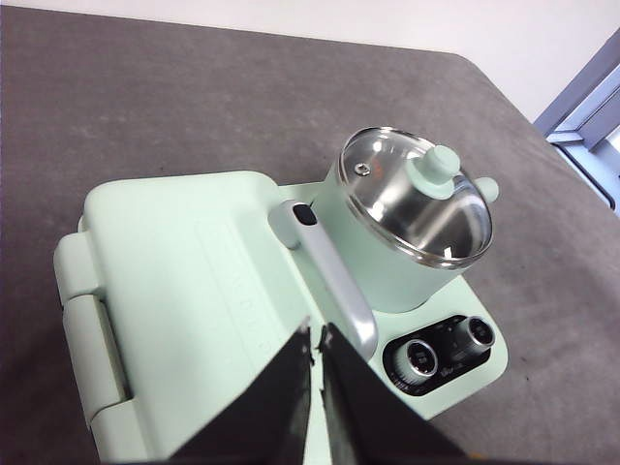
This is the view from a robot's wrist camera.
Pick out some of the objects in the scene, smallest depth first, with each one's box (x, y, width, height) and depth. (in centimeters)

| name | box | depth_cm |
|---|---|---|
| mint green electric griddle | [54, 171, 454, 293] | 30.6 |
| mint green pot | [312, 128, 185, 185] | 36.0 |

